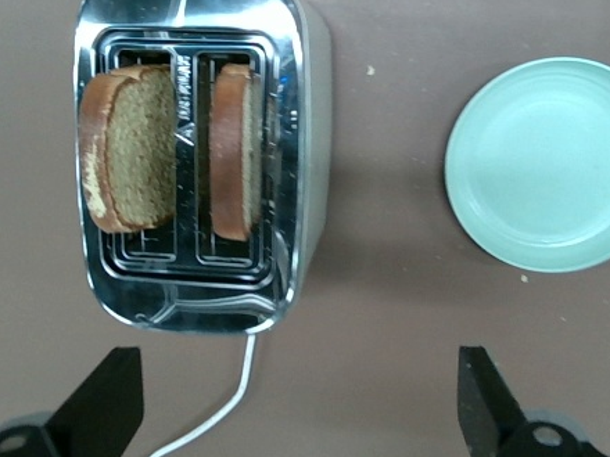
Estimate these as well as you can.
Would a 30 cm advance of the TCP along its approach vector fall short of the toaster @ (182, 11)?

No

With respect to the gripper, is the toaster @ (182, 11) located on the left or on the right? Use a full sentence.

Horizontally, the toaster @ (182, 11) is offset from the gripper to the left.

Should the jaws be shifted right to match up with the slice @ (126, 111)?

No

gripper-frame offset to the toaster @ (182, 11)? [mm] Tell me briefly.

Go 84 mm left, 136 mm up and 178 mm forward.

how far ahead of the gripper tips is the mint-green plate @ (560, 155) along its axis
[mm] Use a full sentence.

Along where the gripper points, the separation between its tips and the mint-green plate @ (560, 155) is 340 mm.

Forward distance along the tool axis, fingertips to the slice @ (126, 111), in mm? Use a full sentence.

Projected onto the approach axis, the distance from the fingertips to the slice @ (126, 111) comes to 165 mm.

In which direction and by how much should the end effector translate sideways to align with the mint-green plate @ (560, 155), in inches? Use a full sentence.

Compared with the fingertips, the mint-green plate @ (560, 155) sits off to the side by 8.6 in right.

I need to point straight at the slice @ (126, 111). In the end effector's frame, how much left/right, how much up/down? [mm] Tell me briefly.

You'd move 116 mm left and 75 mm up.

